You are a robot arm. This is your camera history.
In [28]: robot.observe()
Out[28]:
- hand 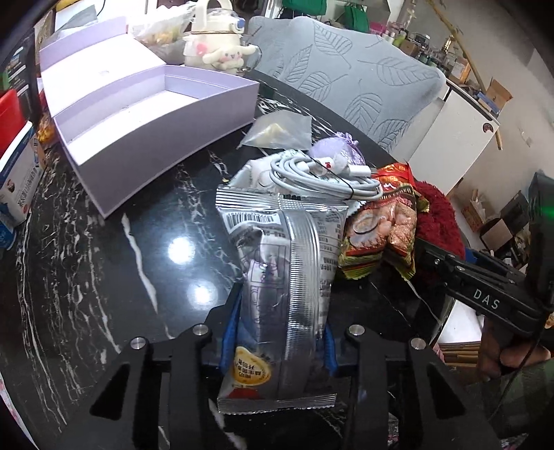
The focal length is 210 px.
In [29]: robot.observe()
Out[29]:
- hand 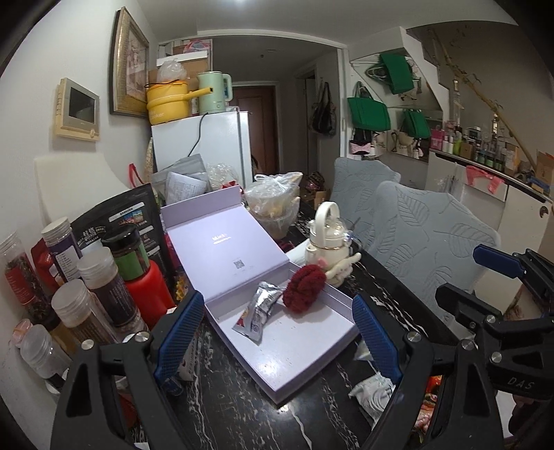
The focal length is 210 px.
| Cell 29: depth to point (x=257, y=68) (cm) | 236.6 |
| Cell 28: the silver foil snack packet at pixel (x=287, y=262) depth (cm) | 7.6 |
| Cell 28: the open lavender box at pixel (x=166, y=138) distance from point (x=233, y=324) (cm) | 16.4 |
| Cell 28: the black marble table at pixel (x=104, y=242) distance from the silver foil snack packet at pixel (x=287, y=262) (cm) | 15.1 |
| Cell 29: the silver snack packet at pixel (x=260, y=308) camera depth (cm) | 38.1 |
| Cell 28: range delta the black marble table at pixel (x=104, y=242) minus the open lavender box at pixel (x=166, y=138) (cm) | -2.8 |
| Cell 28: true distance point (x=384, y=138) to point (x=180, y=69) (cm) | 40.9 |
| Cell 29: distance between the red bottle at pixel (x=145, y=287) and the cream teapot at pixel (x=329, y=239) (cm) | 34.7 |
